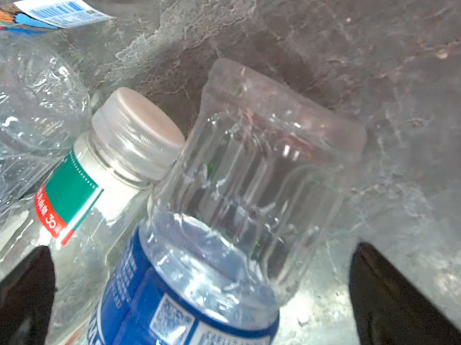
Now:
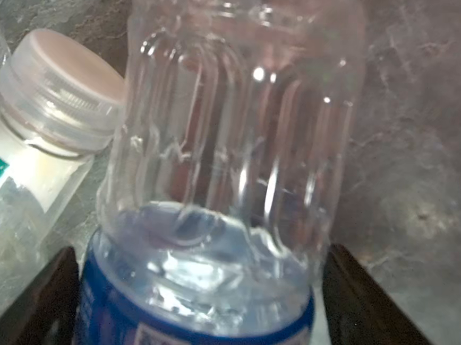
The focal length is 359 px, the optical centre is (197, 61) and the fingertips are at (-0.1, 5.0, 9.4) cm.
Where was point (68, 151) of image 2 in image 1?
[138, 179]
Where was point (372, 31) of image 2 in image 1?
[371, 105]
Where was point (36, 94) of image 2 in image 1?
[122, 136]
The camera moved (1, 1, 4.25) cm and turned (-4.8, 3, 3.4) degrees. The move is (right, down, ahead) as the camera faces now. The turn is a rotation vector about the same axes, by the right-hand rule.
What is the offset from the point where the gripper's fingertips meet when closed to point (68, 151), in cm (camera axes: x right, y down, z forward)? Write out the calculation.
Same point in image 1: (138, 179)
Lens distortion: small
With the camera's turn undone = (138, 179) rotated by (4.8, -3, -3.4) degrees = (126, 151)
Parallax in x = 126 - 68 = 58 px
Pixels from centre = 126 - 197 = -71 px
Depth = (focal length * move right - pixels from centre * move ahead) / parallax = (359 * 1 - (-71) * 4.25) / 58 = (359 - (-301.75)) / 58 = 660.75 / 58 = 11.4 cm
Right of the camera: about -4.1 cm
Down from the camera: about 2.7 cm
From the fingertips = (right, down, depth) - fingertips = (-4.1, 2.7, 11.4) - (-0.1, 5.0, 9.4) = (-4.0, -2.3, 2.0) cm
Between the fingers? no
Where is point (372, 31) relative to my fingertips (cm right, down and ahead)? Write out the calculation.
Same point in image 1: (371, 105)
Lens distortion: small, but non-square pixels can throw off triangulation
Depth: about 12.4 cm
Right of the camera = (x - centre x) * depth / focal length = (372 - 197) * 12.4 / 359 = 6.0 cm
Down from the camera = (y - centre y) * depth / focal length = (31 - 61) * 12.4 / 359 = -1.0 cm
From the fingertips = (right, down, depth) - fingertips = (6.0, -1.0, 12.4) - (-0.1, 5.0, 9.4) = (6.1, -6.0, 3.0) cm
Between the fingers? no
